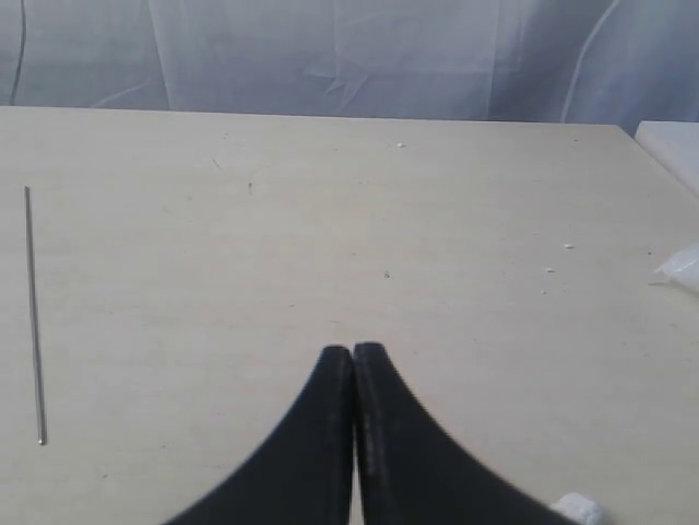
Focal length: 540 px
Input: How far does the camera sit from point x=297, y=74? Round it.
Output: approx. 31 in
Input: Give me the depth of point x=201, y=373. Round it.
Output: approx. 13 in
Input: I need to know if the skewer located at x=33, y=317 is closer than 30 in to the camera.
Output: yes
Input: Which is the more faraway one, point x=663, y=148 or point x=111, y=422?
Output: point x=663, y=148
Input: Distance, point x=201, y=373 to the skewer located at x=33, y=317? Round it.
Output: approx. 5 in
